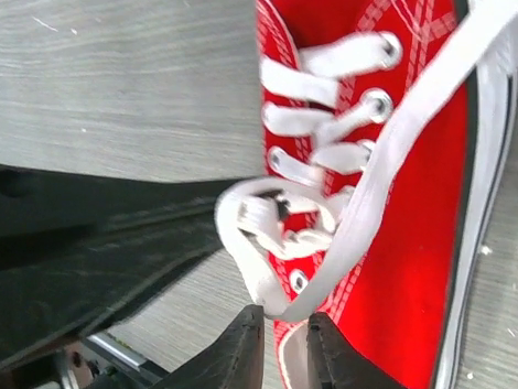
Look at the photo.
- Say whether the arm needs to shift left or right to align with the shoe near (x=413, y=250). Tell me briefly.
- Hmm, right.
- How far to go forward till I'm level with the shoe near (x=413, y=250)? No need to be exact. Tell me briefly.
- About 3 cm along the axis.
